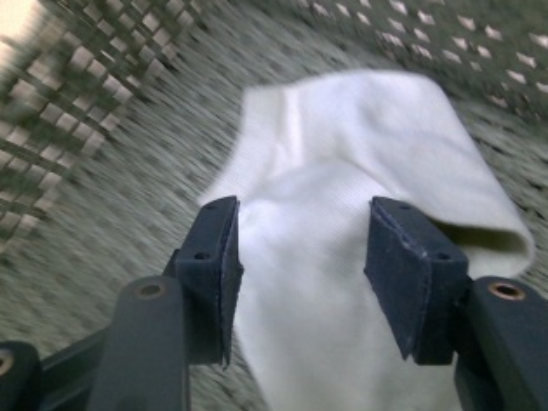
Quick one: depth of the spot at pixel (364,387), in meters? 0.125 meters
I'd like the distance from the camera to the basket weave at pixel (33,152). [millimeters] 169 millimeters
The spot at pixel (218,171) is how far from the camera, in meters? 0.179 meters
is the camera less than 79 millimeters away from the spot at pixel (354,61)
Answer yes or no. no
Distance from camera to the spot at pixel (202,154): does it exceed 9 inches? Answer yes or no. no
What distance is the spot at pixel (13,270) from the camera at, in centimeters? 19.1 centimeters
